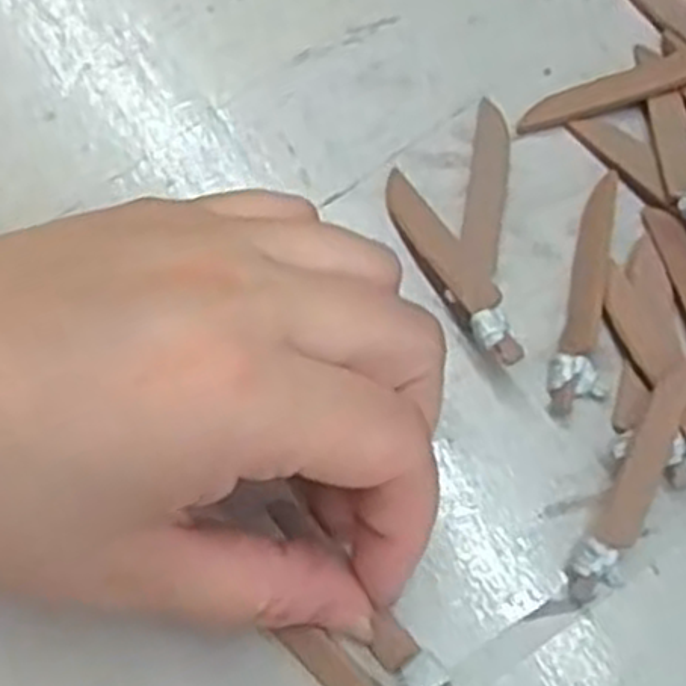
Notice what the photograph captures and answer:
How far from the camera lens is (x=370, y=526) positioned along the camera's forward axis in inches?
8.60

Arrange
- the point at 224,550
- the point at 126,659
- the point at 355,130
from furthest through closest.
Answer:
the point at 355,130
the point at 126,659
the point at 224,550

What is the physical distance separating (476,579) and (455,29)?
13.7 centimetres

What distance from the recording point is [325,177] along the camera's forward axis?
0.27 meters

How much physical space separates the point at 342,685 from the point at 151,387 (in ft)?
0.30

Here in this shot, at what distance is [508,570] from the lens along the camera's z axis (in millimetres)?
243

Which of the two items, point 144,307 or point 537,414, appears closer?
point 144,307

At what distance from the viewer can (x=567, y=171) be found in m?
0.27

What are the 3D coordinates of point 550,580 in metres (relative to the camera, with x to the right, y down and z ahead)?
(0.047, 0.054, 0.242)

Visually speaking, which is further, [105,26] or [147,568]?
[105,26]

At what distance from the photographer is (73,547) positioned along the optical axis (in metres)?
0.19

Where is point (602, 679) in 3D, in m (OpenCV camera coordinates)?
(0.058, 0.075, 0.237)

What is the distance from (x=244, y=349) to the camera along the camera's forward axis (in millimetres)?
188

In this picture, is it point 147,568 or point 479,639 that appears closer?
point 147,568

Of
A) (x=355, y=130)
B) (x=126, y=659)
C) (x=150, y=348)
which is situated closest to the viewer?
(x=150, y=348)

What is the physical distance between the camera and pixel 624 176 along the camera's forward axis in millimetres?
260

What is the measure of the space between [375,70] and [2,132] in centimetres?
9.4

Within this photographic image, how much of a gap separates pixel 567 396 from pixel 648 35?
0.316 ft

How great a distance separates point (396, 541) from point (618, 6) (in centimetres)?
14.9

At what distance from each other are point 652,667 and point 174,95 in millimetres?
179

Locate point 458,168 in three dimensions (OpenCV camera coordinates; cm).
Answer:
(2.8, -4.3, 26.6)

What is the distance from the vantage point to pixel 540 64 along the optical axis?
272 millimetres

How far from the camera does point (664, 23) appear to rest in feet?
0.89
